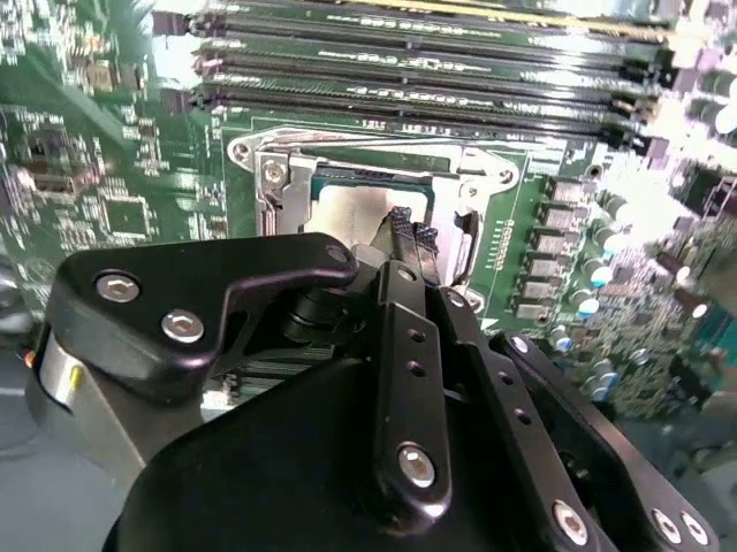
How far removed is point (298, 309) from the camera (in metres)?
0.108

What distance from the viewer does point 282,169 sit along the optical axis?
0.157 meters

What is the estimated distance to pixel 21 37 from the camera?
0.465ft

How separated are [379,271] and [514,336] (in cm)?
3.9

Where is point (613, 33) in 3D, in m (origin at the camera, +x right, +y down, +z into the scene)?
(0.075, -0.073, 0.137)

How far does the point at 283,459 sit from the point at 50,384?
44 millimetres

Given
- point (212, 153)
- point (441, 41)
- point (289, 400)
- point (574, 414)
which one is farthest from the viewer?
point (212, 153)

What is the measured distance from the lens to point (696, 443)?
0.202 meters

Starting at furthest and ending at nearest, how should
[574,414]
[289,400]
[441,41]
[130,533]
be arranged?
[441,41], [574,414], [289,400], [130,533]

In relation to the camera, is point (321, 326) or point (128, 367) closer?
point (128, 367)

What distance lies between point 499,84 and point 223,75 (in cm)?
8.7

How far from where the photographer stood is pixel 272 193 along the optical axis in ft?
0.534

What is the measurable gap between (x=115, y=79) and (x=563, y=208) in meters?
0.158

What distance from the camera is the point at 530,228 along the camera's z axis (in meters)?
0.174

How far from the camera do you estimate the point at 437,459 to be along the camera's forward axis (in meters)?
0.065

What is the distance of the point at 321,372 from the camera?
0.082m

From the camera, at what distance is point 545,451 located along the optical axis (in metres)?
0.077

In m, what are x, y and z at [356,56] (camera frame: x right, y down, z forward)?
(-0.003, -0.068, 0.142)

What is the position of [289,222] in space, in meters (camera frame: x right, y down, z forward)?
(-0.028, -0.019, 0.166)

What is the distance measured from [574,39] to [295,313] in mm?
118

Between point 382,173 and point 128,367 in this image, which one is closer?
point 128,367

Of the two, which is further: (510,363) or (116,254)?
(510,363)

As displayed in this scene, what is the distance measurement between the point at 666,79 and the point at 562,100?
0.094 feet
